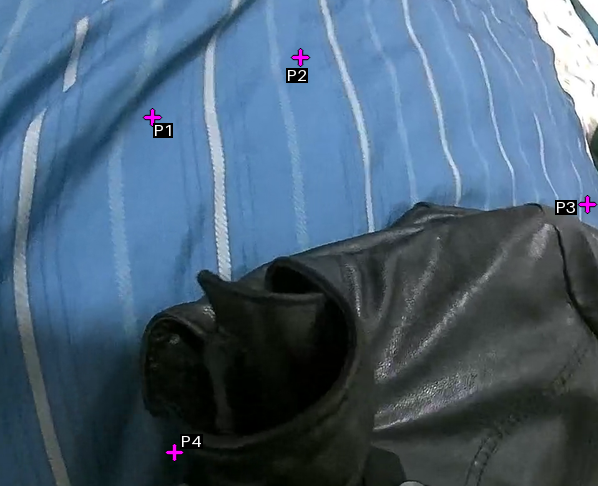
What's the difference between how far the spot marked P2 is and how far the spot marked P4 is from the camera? approximately 6.5 centimetres
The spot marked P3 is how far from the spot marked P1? approximately 41.7 centimetres
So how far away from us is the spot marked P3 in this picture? approximately 32.9 centimetres
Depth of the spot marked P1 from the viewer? approximately 12.3 centimetres
